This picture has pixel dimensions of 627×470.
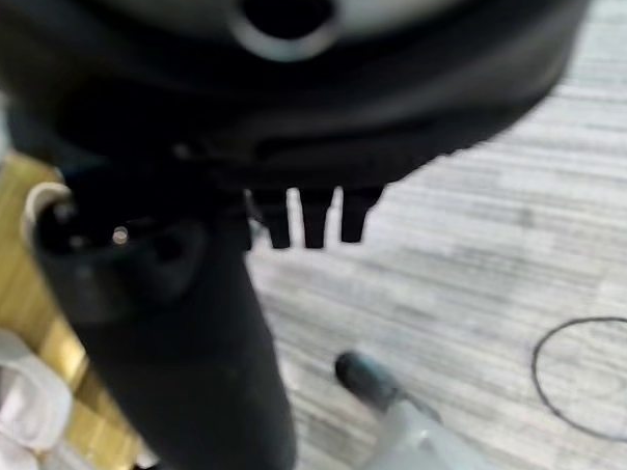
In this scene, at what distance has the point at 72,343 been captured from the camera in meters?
0.395

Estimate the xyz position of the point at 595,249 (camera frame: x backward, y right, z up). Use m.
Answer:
(-0.446, 0.404, -0.021)

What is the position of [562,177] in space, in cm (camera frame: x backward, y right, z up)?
(-49.0, 38.6, 8.8)

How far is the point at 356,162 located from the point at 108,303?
5.6 centimetres

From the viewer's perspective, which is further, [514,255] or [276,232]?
[514,255]

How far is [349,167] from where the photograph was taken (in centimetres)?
6.4

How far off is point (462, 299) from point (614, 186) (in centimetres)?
27.7

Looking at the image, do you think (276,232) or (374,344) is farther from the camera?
(374,344)

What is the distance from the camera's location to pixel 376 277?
1.746 ft

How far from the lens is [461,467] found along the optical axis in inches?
8.21

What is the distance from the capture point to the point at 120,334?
6.3 centimetres

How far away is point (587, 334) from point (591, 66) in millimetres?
443

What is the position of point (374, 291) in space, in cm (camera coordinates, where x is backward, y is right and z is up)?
(-52.6, 10.3, -9.7)

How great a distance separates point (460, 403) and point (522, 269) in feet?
0.717

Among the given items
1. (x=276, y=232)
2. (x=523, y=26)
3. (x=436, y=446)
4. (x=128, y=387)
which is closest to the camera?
(x=523, y=26)

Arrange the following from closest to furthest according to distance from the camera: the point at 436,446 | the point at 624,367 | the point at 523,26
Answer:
the point at 523,26, the point at 436,446, the point at 624,367

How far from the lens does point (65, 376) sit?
375 millimetres

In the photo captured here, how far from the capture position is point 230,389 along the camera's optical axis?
0.077m

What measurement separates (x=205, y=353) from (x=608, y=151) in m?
0.648

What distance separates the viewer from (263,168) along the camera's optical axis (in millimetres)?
64

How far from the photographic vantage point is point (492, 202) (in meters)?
0.510

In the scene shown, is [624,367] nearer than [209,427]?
No

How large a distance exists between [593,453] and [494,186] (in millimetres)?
389
